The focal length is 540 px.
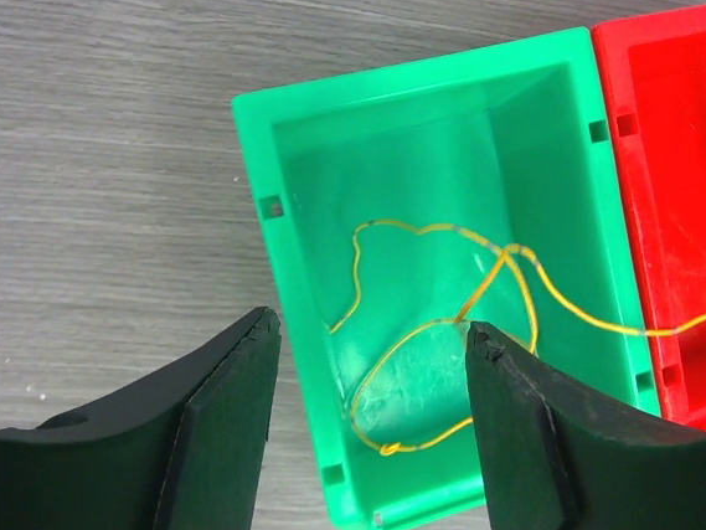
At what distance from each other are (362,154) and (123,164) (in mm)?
103

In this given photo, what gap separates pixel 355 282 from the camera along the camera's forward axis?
243mm

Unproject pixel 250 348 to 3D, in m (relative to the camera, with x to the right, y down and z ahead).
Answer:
(-0.022, 0.018, 0.116)

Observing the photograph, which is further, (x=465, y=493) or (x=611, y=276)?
(x=465, y=493)

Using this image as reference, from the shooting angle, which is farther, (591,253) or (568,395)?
(591,253)

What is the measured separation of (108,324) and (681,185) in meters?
0.28

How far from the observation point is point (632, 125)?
0.17m

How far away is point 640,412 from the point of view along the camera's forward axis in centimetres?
8.0

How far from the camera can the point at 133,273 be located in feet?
0.78

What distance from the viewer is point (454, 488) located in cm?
21.2

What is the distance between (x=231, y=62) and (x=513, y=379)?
194 mm

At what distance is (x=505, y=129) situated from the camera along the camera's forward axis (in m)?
0.23

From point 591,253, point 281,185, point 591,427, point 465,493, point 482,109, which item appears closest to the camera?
point 591,427

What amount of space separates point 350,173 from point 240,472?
0.15 meters

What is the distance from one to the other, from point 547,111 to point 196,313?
0.17 m

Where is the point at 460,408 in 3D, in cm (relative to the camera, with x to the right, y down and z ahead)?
(5.2, 6.9, 25.3)

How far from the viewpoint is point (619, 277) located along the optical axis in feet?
0.59

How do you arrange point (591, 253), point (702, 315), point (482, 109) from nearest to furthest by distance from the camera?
point (591, 253) < point (482, 109) < point (702, 315)

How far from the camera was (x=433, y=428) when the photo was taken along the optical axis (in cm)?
25.2

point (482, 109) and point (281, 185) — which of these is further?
point (482, 109)

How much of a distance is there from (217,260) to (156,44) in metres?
0.10

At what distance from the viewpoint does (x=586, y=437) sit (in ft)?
0.21

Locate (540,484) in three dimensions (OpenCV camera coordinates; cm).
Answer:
(2.8, 3.2, 7.7)
